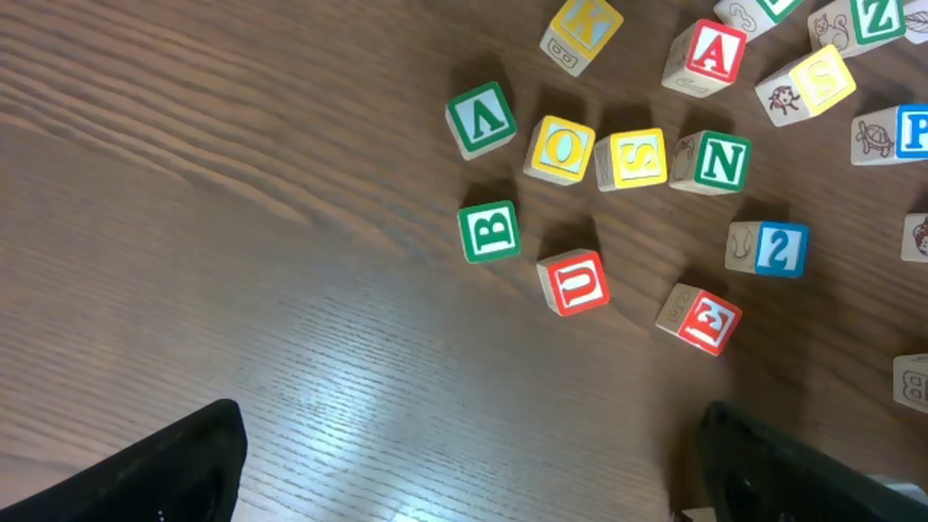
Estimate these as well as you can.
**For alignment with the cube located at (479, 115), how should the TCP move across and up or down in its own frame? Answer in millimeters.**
7 millimeters to the right, then 32 millimeters up

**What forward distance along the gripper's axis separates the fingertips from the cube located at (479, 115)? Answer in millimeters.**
190 millimeters

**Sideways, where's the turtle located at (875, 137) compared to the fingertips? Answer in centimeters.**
24.3 centimeters to the right

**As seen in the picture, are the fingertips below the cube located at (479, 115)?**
yes

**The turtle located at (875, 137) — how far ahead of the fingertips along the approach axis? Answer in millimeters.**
212 millimeters

